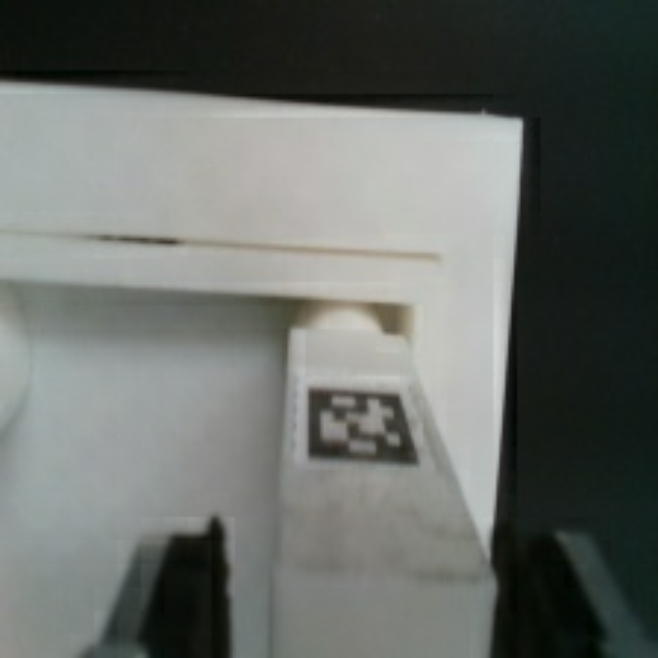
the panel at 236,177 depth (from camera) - 5 inches
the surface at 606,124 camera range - 6 inches
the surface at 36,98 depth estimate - 4 inches
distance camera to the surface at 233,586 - 7 inches
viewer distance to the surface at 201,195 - 5 inches
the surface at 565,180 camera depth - 6 inches
